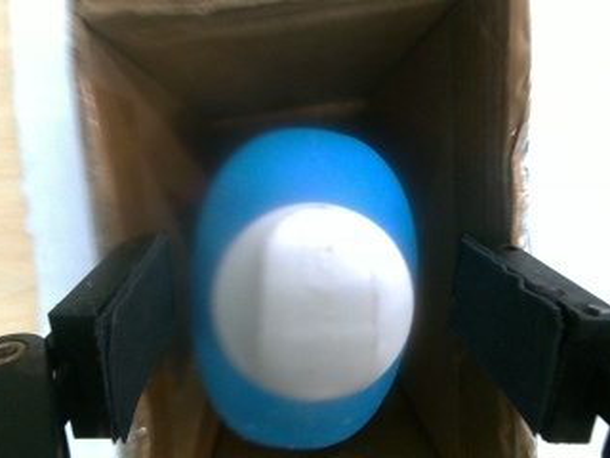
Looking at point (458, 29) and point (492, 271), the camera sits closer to point (492, 271).
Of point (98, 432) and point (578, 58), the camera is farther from point (578, 58).
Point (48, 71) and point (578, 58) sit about 331 millimetres from each other.
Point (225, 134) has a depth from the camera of 240 millimetres.
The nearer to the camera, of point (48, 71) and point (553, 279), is point (553, 279).
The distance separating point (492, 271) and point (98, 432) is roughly 76 millimetres.
